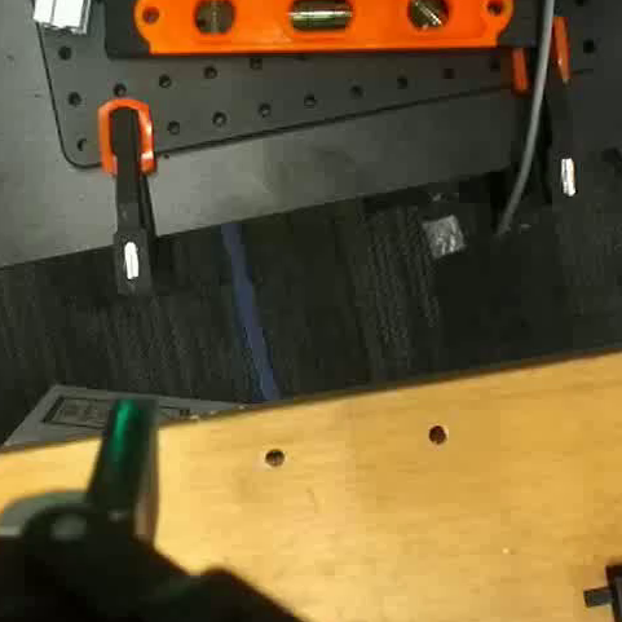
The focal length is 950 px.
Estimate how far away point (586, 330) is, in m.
1.519
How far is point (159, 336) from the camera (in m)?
1.537
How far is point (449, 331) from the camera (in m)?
1.524
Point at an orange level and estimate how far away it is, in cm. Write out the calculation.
Location: (264, 14)
Opposite edges: (134, 15), (514, 7)
Span in pixels = √((514 − 134)² + (15 − 7)²) = 380 px
Physical span ≈ 20.4 cm
Depth = focal length × physical span ÷ span in pixels = 950 × 20.4 ÷ 380 = 51.0 cm
